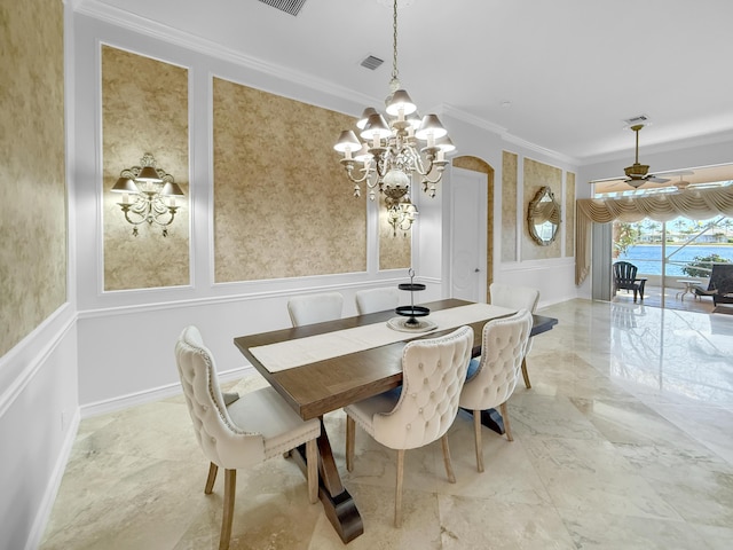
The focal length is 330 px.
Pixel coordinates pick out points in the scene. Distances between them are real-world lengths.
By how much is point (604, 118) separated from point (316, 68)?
13.7 ft

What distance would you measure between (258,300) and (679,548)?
10.6 ft

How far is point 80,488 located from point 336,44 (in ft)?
12.0

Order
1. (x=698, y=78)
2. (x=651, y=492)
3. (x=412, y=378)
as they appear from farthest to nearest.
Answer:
(x=698, y=78) > (x=651, y=492) > (x=412, y=378)

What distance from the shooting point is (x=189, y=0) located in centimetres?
239

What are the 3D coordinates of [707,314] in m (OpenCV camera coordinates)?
(6.23, 0.72, 6.01)

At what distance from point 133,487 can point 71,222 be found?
1.82m

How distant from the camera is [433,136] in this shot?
2.13m

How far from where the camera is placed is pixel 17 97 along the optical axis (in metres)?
1.41

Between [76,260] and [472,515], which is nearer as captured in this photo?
[472,515]

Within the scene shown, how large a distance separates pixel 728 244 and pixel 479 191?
521cm

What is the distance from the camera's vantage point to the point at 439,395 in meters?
1.57

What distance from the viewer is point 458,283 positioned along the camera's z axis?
15.7ft

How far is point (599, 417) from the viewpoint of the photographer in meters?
2.54

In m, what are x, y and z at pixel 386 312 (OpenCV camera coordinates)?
(0.17, 0.32, 2.83)

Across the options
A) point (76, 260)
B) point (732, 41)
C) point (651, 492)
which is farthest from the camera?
point (732, 41)

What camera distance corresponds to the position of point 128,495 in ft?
5.86

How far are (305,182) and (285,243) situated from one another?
0.69 metres

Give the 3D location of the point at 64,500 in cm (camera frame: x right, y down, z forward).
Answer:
(-160, 119, 174)

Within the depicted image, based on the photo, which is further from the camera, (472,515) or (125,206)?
(125,206)

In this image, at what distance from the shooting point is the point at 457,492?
180cm

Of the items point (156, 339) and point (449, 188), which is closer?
point (156, 339)

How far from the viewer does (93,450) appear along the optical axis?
214 cm
